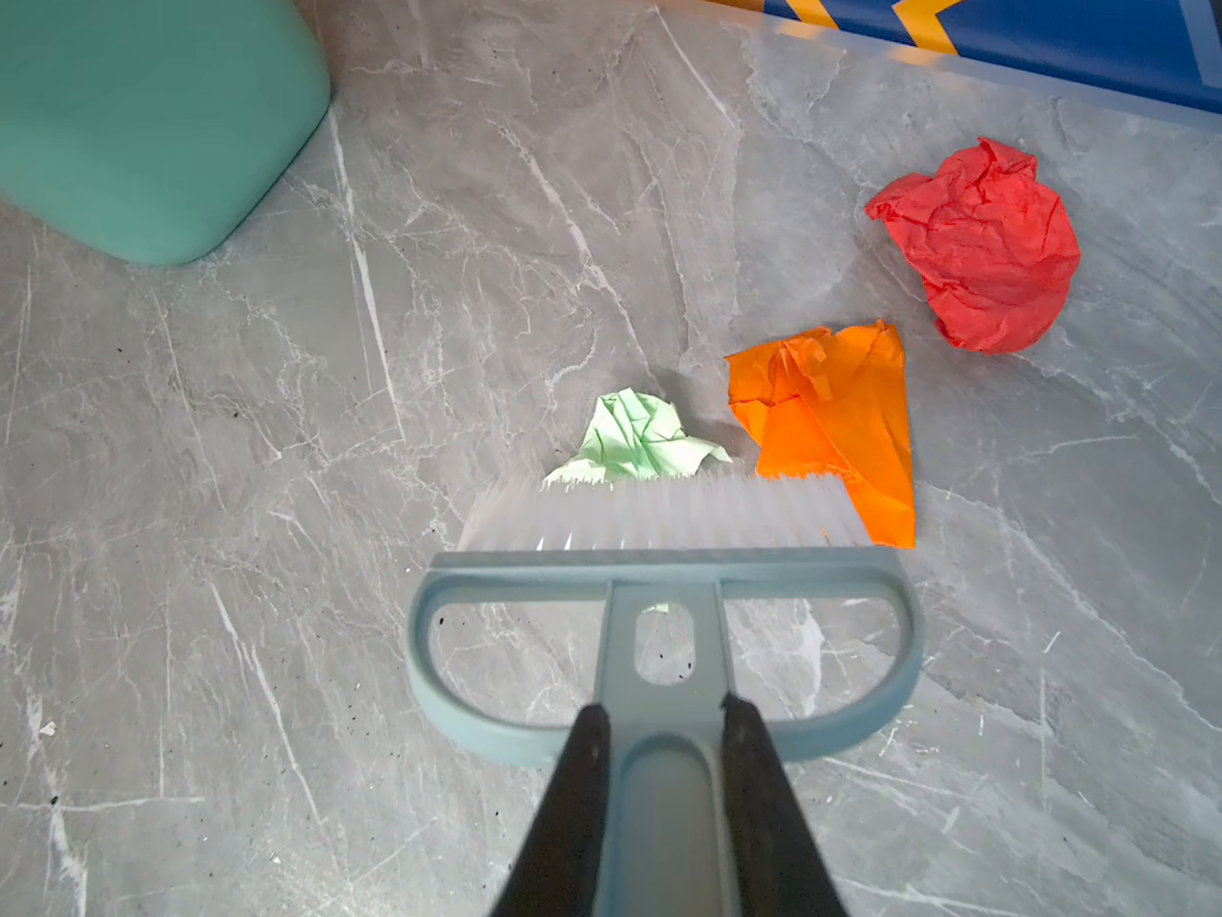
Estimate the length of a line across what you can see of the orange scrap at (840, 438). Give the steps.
Actual span ≈ 7.6 cm
Endpoints: (758, 444), (909, 433)
Apparent span = √((909 − 758)² + (444 − 433)²) = 151 px
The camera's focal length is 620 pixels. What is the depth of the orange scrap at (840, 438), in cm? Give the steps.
Distance = focal length × actual span ÷ apparent span = 620 × 7.6 ÷ 151 = 31.2 cm
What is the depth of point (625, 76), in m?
0.410
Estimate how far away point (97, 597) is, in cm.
31.8
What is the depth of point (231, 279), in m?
0.380
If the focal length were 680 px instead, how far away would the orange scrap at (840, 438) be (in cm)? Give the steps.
Distance = focal length × actual span ÷ apparent span = 680 × 7.6 ÷ 151 = 34.2 cm
